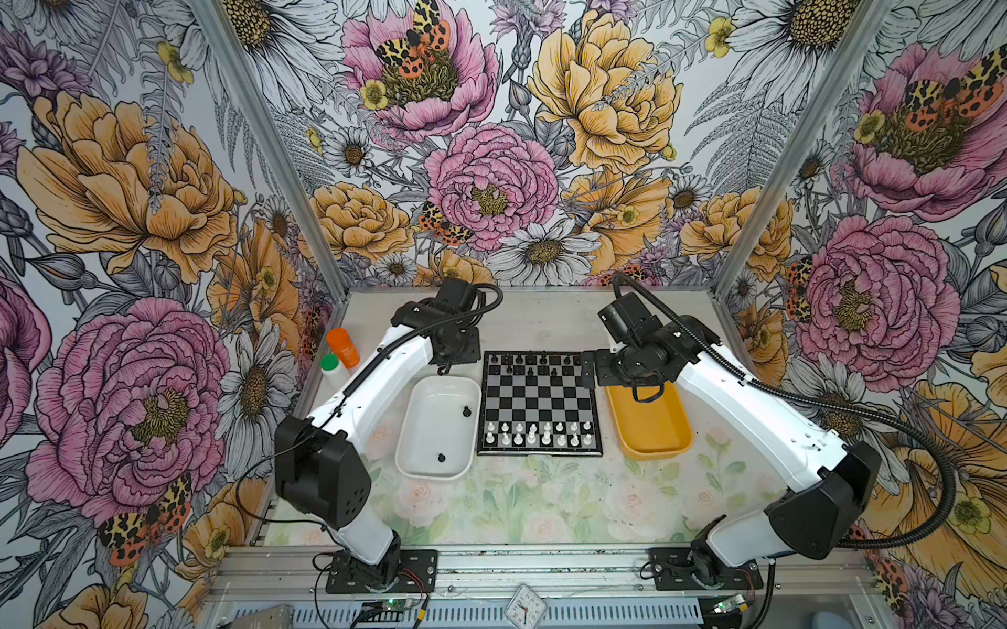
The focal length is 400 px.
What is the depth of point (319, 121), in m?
0.903
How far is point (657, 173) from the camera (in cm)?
100.6
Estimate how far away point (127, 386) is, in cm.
58.3
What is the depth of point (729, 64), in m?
0.823
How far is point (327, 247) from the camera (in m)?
1.147
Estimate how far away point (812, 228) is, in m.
0.912
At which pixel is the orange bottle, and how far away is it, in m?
(341, 342), 0.994 m
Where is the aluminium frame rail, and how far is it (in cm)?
(275, 573), 76.3 cm
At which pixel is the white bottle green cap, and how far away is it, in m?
(333, 374), 0.950 m
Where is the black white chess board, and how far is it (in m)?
(530, 403), 0.981 m
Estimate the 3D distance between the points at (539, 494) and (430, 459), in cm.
25.3
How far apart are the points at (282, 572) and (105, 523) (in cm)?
31.2
